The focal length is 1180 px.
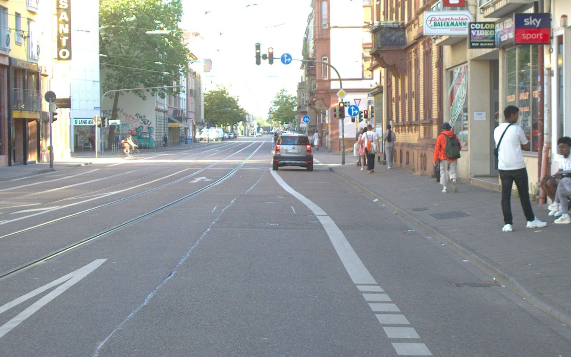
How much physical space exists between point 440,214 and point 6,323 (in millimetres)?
12874

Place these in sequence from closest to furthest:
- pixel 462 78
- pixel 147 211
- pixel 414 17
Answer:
pixel 147 211 < pixel 462 78 < pixel 414 17

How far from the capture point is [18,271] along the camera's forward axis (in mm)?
13369

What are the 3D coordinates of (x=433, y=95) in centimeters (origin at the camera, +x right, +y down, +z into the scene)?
(489, -273, 3877)

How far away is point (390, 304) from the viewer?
425 inches

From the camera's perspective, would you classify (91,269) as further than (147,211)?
No

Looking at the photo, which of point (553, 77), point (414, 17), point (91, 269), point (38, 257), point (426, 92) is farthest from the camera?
point (414, 17)

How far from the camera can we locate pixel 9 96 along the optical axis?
55900 mm

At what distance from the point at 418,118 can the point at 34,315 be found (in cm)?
3475

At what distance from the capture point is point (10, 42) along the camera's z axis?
54.6 meters

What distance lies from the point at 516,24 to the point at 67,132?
49609 millimetres

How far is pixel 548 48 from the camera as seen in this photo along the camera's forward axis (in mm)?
26110

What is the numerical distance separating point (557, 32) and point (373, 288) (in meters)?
10.3

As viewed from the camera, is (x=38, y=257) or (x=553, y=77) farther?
(x=553, y=77)

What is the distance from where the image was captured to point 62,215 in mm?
21943

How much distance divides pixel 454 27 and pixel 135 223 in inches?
478

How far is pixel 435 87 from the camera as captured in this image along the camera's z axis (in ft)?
127

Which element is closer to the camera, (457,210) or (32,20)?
(457,210)

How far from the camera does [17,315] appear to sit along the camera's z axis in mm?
10079

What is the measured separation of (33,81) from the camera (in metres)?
60.8

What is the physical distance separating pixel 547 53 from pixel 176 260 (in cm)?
983

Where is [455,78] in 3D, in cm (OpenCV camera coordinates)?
(506, -294, 3494)

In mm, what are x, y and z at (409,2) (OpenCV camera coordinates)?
(4966, -6998, 46985)
